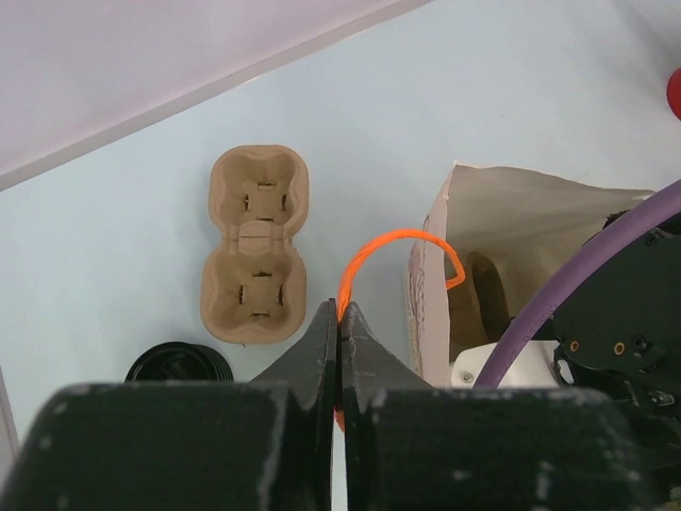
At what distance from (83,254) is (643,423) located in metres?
0.561

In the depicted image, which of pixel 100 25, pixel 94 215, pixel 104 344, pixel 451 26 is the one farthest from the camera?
pixel 451 26

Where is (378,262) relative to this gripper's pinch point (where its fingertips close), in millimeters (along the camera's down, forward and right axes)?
(-14, 334, 41)

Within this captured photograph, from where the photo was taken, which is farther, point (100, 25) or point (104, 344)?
point (104, 344)

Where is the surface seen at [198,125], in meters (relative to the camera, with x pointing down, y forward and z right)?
(-0.174, 0.538, -0.190)

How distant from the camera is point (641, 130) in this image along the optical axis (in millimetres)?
505

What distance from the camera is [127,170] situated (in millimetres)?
528

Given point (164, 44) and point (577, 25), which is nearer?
point (164, 44)

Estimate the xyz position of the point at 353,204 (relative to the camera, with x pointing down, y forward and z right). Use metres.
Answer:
(-0.065, 0.502, 0.012)

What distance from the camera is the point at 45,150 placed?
0.542 m

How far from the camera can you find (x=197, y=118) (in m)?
0.541

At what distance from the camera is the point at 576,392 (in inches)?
1.37

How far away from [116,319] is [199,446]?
52.1cm

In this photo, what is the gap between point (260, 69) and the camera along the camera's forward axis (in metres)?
0.559

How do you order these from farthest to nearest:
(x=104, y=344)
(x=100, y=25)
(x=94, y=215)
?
(x=94, y=215) → (x=104, y=344) → (x=100, y=25)

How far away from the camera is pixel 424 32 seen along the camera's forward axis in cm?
55.4

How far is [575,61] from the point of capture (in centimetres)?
53.3

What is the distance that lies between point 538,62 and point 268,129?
0.361 metres

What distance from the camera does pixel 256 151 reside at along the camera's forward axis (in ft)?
1.496

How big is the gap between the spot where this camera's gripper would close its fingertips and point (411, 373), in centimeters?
7.1

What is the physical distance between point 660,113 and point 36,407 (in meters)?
0.815

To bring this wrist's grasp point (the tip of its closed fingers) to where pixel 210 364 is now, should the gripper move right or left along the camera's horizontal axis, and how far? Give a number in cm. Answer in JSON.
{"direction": "left", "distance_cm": 12.6}

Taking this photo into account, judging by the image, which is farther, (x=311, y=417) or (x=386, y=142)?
(x=386, y=142)

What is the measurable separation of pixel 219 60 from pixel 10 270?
1.213 ft

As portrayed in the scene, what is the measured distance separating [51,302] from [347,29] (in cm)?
51.5

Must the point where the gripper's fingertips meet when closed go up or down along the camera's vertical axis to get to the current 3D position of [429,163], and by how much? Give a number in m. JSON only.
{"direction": "up", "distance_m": 0.135}

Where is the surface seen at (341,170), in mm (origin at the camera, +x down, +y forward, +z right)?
(-108, 513, -4)
